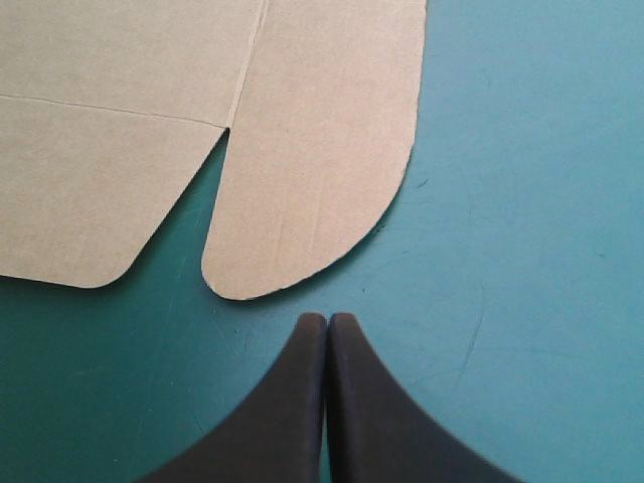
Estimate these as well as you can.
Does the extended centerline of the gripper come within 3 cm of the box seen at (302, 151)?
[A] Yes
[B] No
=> [A]
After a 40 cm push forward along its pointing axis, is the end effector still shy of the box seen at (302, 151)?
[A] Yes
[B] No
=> [B]
